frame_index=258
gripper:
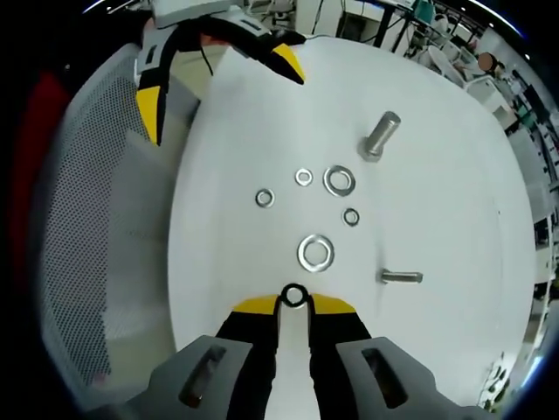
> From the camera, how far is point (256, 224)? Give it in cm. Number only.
17.9
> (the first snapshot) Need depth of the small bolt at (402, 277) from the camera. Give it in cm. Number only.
12.6
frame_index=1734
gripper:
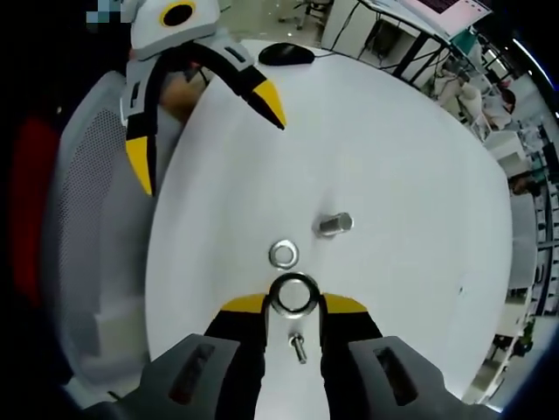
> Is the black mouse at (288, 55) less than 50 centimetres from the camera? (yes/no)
Yes
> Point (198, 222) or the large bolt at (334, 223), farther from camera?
point (198, 222)
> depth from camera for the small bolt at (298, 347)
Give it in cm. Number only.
17.1
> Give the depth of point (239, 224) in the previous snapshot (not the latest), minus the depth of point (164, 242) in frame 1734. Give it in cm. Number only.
-3.1
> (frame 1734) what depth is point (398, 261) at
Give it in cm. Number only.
23.6
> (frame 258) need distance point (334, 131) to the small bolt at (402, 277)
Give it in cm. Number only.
18.2
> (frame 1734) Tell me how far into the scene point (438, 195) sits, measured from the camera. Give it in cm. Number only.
26.5
